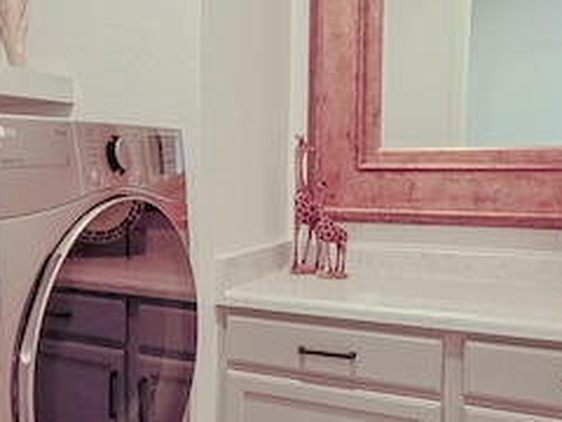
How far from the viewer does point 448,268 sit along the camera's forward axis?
2.34 m

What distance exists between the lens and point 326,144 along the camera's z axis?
7.93ft

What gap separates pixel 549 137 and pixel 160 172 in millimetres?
1261

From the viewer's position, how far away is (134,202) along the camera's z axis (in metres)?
1.31

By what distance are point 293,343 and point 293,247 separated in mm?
596

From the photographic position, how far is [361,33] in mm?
2366

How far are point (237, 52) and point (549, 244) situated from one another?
1017 mm

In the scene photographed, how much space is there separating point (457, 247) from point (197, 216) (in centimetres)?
86

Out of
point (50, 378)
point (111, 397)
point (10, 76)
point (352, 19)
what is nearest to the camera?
point (50, 378)

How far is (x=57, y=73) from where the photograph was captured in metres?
1.92

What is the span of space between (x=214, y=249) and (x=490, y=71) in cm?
96

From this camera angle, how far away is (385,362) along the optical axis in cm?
182

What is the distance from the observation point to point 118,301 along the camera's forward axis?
1280 mm

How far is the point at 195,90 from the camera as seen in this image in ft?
6.03

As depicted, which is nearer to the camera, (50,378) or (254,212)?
(50,378)

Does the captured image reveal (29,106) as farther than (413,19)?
No

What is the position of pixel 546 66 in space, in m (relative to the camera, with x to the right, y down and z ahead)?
(0.69, -0.39, 2.25)

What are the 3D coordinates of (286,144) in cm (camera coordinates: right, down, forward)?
(0, -21, 244)

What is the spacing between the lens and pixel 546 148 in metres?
2.26

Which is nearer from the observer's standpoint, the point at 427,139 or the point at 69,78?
the point at 69,78

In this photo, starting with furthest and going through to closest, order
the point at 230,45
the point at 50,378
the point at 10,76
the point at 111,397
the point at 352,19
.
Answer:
1. the point at 352,19
2. the point at 230,45
3. the point at 10,76
4. the point at 111,397
5. the point at 50,378

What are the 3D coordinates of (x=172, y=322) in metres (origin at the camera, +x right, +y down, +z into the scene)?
(-0.22, 0.22, 1.48)

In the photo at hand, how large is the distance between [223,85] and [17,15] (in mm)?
560
